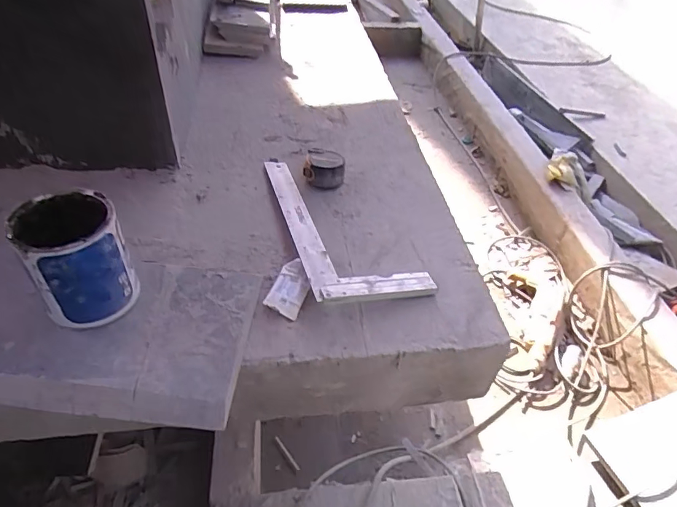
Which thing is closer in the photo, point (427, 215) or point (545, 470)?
point (427, 215)

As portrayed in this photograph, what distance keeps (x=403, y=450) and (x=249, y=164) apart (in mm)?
768

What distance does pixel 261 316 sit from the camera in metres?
0.58

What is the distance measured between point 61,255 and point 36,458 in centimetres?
76.8

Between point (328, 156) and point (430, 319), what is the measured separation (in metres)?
0.34

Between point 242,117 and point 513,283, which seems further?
point 513,283

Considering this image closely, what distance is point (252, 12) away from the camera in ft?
4.01

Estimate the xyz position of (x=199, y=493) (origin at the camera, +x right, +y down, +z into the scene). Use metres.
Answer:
(-0.323, 0.557, 1.087)

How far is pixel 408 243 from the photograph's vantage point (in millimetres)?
689

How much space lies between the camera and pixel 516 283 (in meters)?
1.62

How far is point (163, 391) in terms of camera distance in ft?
1.57

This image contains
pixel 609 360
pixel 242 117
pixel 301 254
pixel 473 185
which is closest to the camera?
pixel 301 254

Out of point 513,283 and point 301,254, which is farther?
point 513,283

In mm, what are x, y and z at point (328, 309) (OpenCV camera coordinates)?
(-13, 71, 592)

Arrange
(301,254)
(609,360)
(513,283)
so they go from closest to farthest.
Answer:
(301,254), (609,360), (513,283)

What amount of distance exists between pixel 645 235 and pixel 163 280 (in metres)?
1.81

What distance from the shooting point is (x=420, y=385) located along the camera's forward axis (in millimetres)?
604

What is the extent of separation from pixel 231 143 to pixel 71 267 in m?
0.47

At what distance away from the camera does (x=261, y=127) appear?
0.92m

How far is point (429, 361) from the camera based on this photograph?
1.885ft

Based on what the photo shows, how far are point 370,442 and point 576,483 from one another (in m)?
0.50

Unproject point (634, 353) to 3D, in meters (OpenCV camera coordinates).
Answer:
(0.855, 0.288, 1.349)

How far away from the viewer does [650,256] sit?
174.1cm
